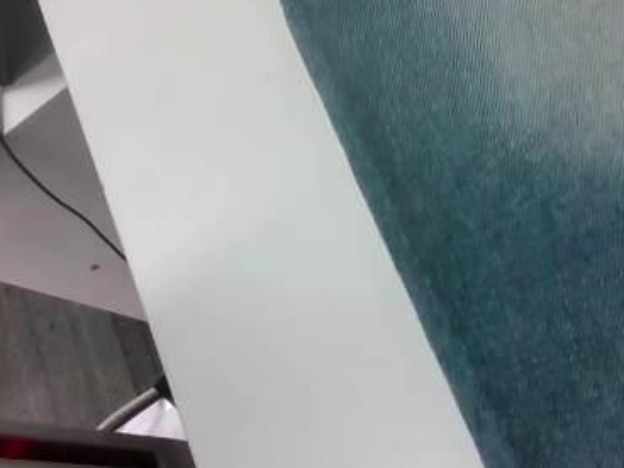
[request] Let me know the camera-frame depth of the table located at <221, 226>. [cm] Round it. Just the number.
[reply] 30
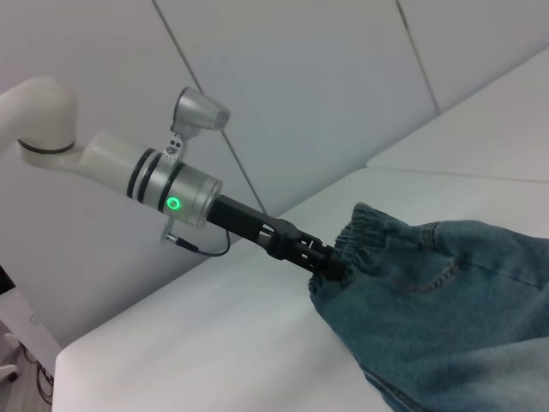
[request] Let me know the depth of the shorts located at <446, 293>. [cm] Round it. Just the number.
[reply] 44
